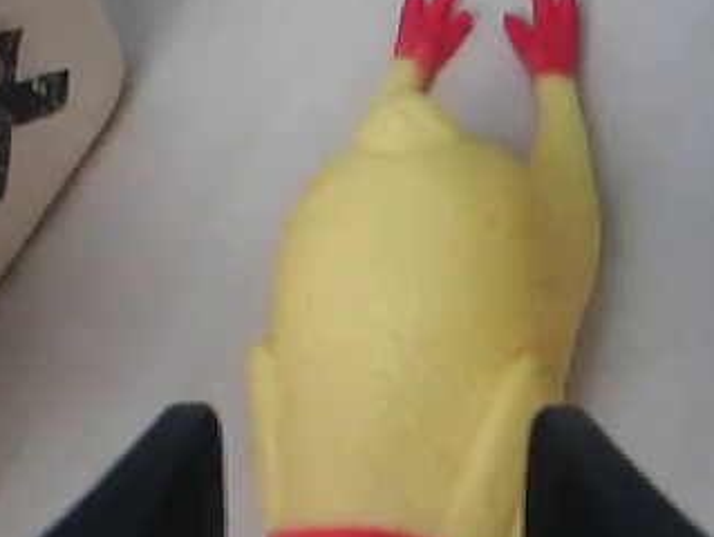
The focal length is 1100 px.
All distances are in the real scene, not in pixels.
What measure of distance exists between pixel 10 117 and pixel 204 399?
0.110 metres

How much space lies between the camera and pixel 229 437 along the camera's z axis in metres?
0.328

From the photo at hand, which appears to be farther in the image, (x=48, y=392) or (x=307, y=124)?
(x=307, y=124)

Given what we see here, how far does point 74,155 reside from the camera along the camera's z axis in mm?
390

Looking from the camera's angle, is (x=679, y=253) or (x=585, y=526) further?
(x=679, y=253)

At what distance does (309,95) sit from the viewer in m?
0.393

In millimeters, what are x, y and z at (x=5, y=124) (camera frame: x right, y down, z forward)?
(-112, -46, 350)

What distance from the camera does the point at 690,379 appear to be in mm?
309

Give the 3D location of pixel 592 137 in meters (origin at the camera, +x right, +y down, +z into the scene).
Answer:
(0.077, -0.043, 0.359)

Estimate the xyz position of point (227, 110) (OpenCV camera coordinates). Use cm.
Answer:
(-4.7, -5.7, 39.7)

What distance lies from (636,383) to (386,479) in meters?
0.107

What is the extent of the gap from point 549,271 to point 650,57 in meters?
0.123

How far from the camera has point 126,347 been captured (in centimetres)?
35.3

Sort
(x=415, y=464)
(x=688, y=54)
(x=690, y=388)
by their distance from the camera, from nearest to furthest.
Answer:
(x=415, y=464)
(x=690, y=388)
(x=688, y=54)

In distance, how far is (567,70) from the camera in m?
0.367

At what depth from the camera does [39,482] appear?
335 millimetres

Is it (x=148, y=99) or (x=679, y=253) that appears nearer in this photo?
(x=679, y=253)

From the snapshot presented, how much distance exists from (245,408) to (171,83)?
140 mm

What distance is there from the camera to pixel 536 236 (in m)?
0.284

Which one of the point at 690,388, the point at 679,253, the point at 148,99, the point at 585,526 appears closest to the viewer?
the point at 585,526

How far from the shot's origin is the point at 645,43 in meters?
0.374

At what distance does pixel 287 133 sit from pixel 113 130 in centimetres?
6.8
